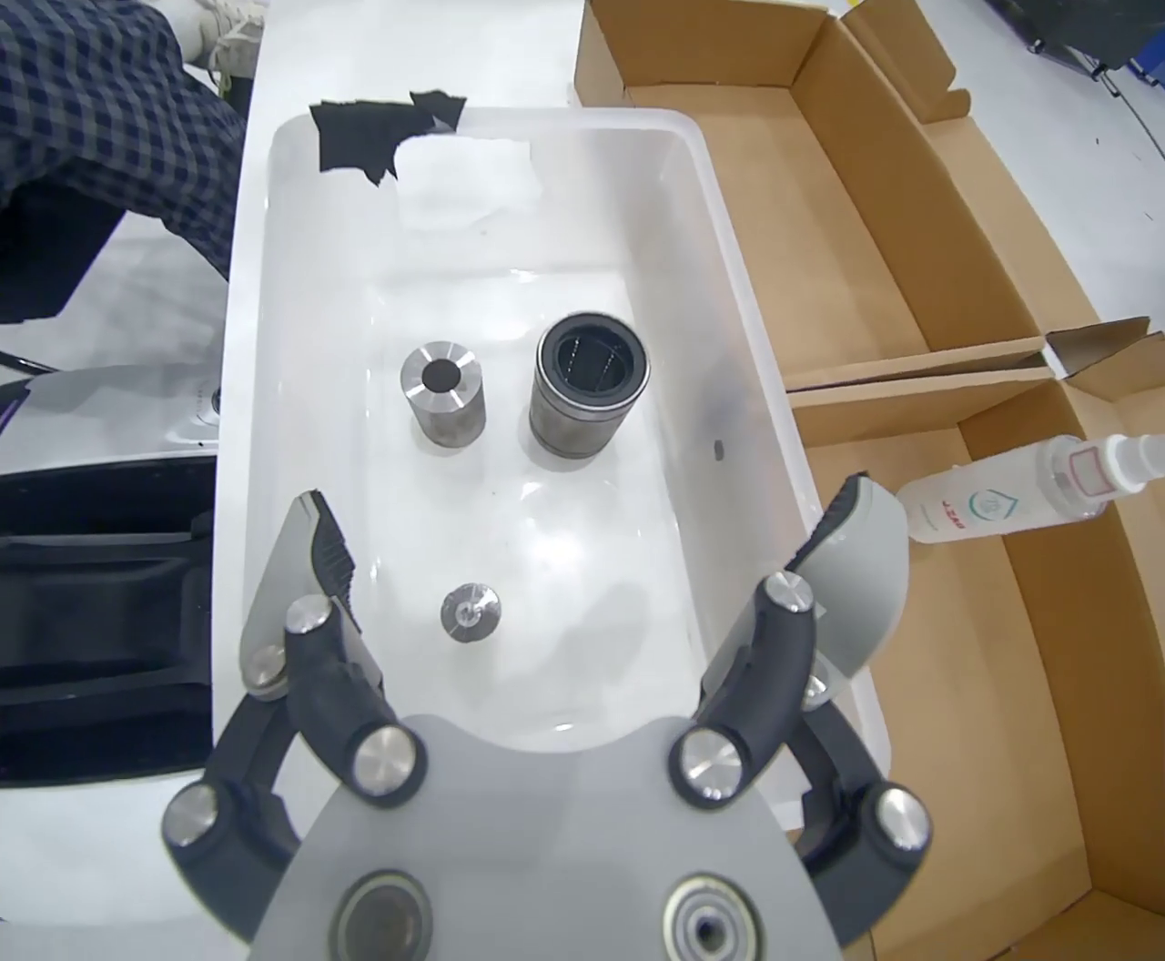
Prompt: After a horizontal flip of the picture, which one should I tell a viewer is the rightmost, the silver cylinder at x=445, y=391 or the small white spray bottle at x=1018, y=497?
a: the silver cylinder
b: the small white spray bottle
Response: a: the silver cylinder

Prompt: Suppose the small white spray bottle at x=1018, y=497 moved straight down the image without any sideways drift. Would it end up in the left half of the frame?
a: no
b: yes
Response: a: no

